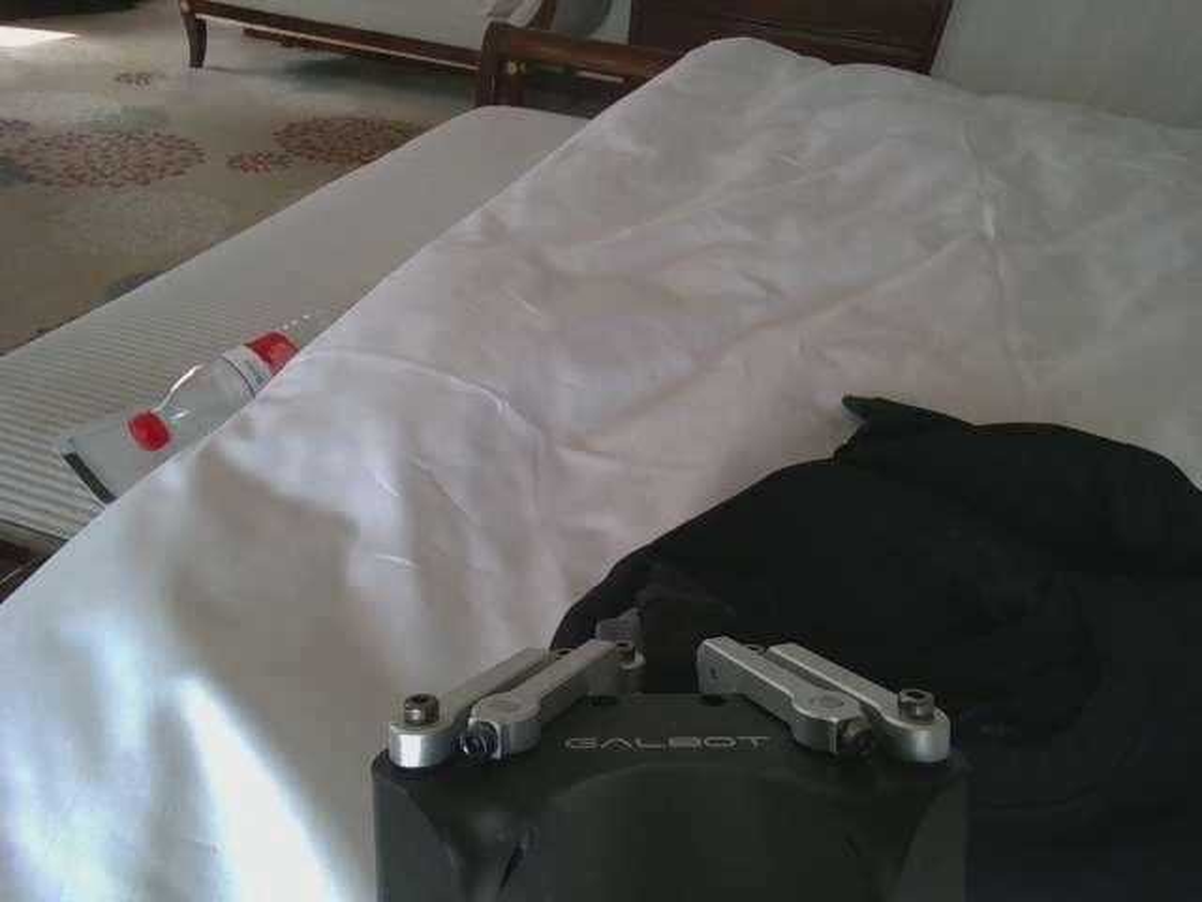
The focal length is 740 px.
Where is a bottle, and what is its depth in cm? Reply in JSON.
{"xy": [207, 395], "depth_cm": 64.2}
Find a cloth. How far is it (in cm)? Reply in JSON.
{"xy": [1007, 568], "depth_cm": 34.4}
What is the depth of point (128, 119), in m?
2.620
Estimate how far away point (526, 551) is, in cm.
36.5
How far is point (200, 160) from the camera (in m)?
2.379
